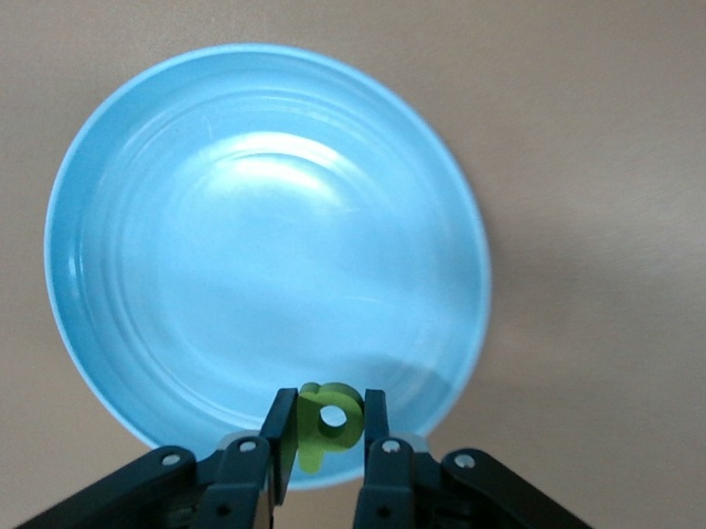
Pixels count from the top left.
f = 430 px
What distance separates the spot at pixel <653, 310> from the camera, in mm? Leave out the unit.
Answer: 195
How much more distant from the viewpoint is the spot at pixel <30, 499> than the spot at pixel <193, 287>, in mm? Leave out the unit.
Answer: 46
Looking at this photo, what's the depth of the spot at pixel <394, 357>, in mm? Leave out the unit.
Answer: 206
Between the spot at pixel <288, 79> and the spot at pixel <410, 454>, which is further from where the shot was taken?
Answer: spot at pixel <288, 79>
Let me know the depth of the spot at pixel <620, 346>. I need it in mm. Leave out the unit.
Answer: 200
